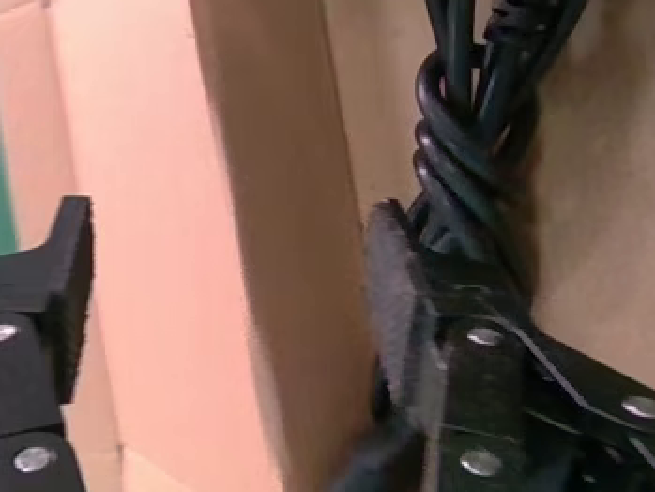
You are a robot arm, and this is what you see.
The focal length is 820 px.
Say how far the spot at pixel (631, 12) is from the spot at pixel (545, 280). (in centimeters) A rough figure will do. Estimated: 8 cm.
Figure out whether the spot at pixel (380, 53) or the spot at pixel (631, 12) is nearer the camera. Going with the spot at pixel (631, 12).
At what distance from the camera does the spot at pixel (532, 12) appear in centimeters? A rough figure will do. 21 cm from the camera.
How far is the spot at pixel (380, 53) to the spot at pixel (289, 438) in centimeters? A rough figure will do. ~13 cm
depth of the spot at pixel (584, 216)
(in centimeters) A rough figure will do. It's about 24 cm away.
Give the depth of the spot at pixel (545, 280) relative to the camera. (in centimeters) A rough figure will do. The spot at pixel (545, 280) sits about 25 cm away.
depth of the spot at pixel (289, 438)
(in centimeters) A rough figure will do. It's roughly 26 cm from the lens.
